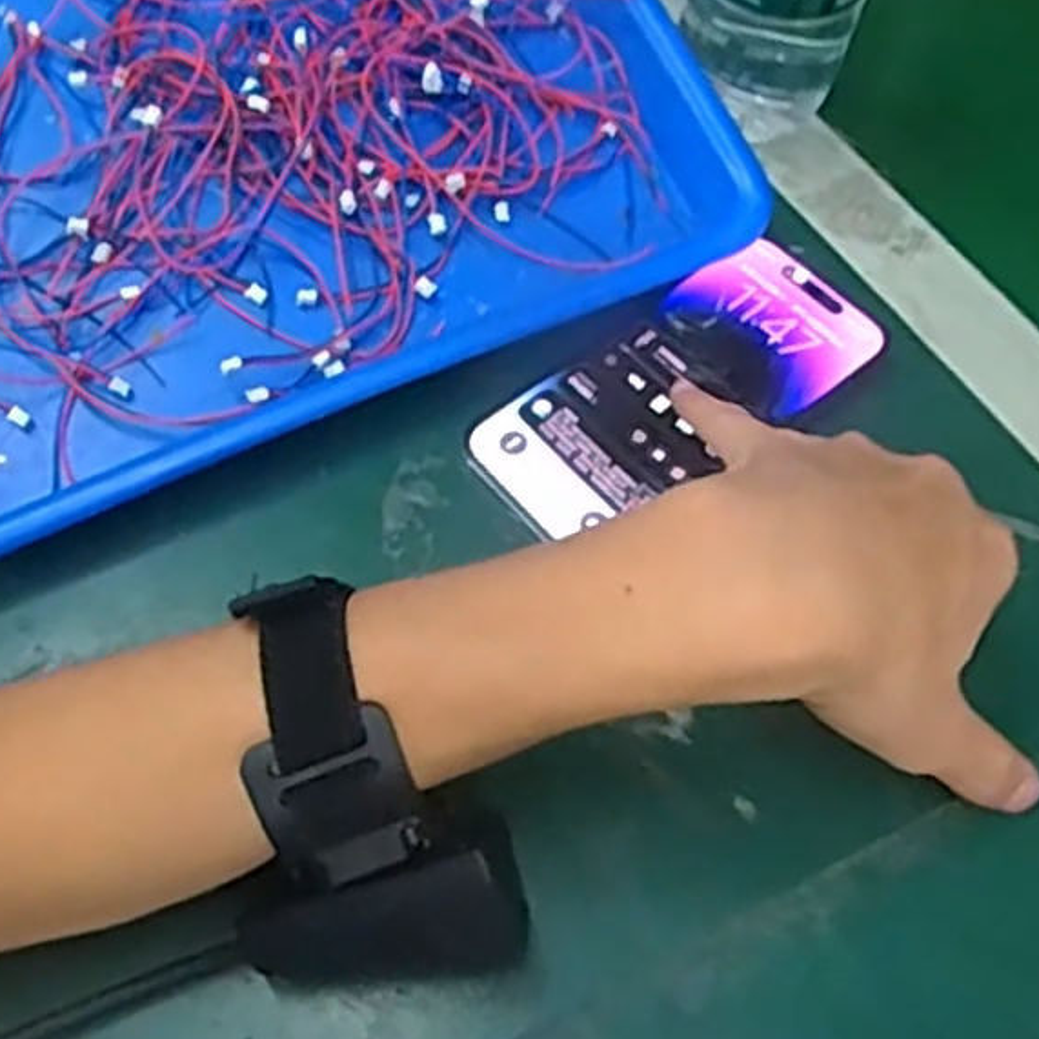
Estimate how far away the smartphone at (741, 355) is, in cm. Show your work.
Opposite edges: (513, 510), (835, 287)
True size parallel to the image plane ≈ 13.5 cm
Apparent size = √((835 − 513)² + (510 − 287)²) = 392 px
Focal length ≈ 1170 px
Distance from the camera = focal length × true size ÷ apparent size = 1170 × 13.5 ÷ 392 = 40.3 cm
